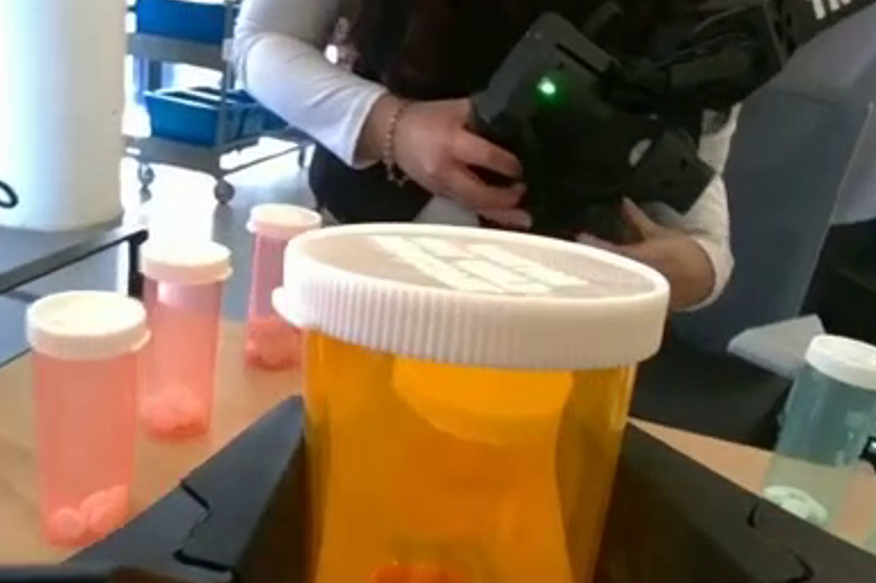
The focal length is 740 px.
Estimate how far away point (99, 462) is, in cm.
20.3
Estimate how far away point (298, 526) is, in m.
0.08
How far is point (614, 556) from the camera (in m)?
0.08
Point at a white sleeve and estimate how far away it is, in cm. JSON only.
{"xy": [312, 92], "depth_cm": 55.1}
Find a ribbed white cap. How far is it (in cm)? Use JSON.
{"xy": [433, 291], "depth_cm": 7.3}
